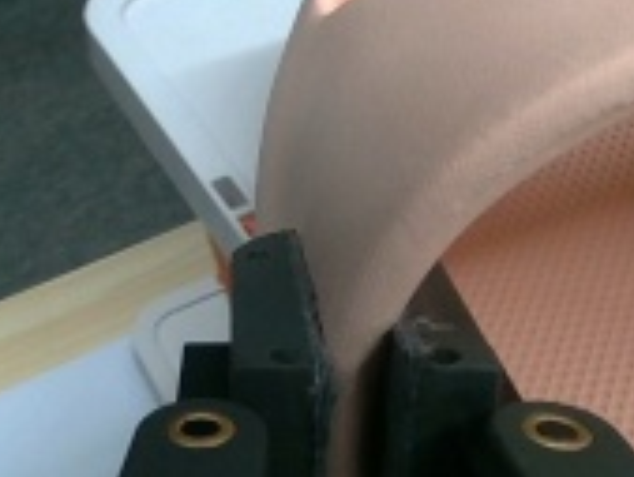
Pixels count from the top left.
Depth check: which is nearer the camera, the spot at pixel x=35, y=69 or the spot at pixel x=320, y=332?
It's the spot at pixel x=320, y=332.
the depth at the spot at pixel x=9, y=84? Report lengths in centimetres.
It's roughly 143.3 centimeters from the lens.
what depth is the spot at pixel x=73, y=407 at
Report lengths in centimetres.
32.7 centimeters.
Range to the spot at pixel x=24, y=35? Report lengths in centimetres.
152.2 centimeters or so.
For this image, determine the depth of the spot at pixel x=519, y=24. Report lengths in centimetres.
Its depth is about 8.5 centimeters.
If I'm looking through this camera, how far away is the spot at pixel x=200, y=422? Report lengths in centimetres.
Roughly 7.0 centimeters.
